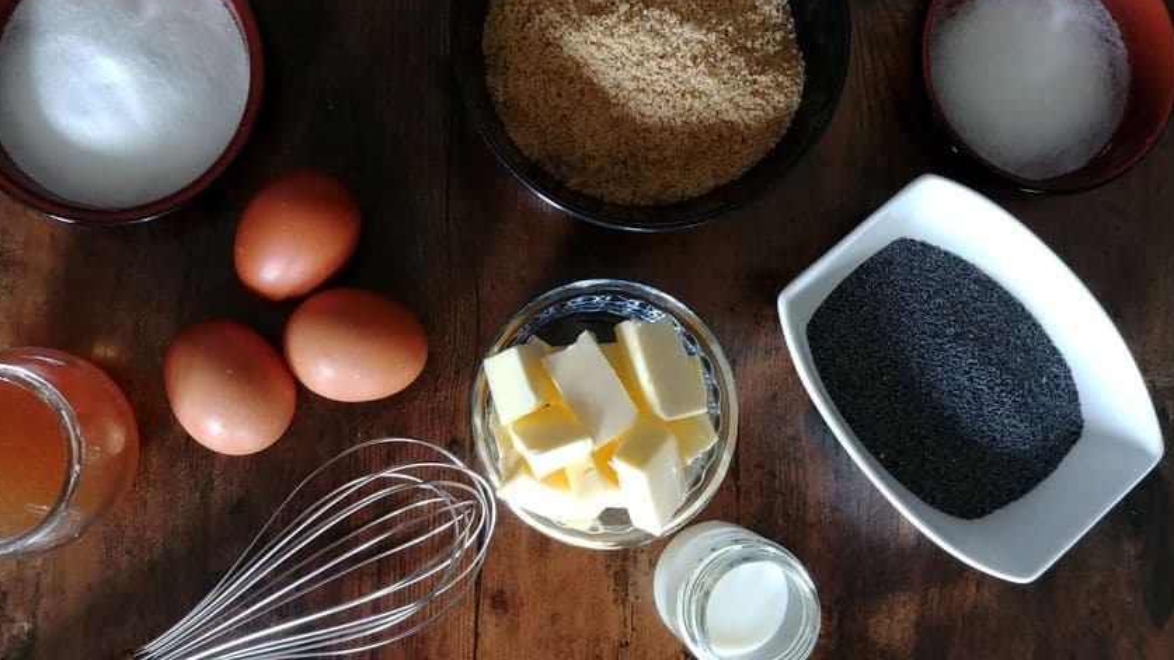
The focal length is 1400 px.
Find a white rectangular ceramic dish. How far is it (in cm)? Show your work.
Position in the image: (1069, 330)
Endpoints: (891, 201), (1091, 526)
Size in pixels = √((1091 − 891)² + (526 − 201)²) = 382 px
True size ≈ 15.5 cm
Distance = focal length × true size ÷ size in pixels = 1400 × 15.5 ÷ 382 = 56.8 cm
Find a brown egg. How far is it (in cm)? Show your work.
Position in the image: (355, 345)
Endpoints: (286, 337), (427, 352)
Size in pixels = √((427 − 286)² + (352 − 337)²) = 142 px
True size ≈ 5.5 cm
Distance = focal length × true size ÷ size in pixels = 1400 × 5.5 ÷ 142 = 54.2 cm
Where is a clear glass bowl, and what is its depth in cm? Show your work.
Position in the image: (602, 321)
Endpoints: (567, 285), (668, 534)
Size in pixels = √((668 − 567)² + (534 − 285)²) = 269 px
True size ≈ 10.9 cm
Distance = focal length × true size ÷ size in pixels = 1400 × 10.9 ÷ 269 = 56.7 cm
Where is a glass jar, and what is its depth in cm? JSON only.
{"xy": [10, 453], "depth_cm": 53.9}
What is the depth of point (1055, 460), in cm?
58.3
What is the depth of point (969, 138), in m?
0.581
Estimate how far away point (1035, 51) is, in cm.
58.3
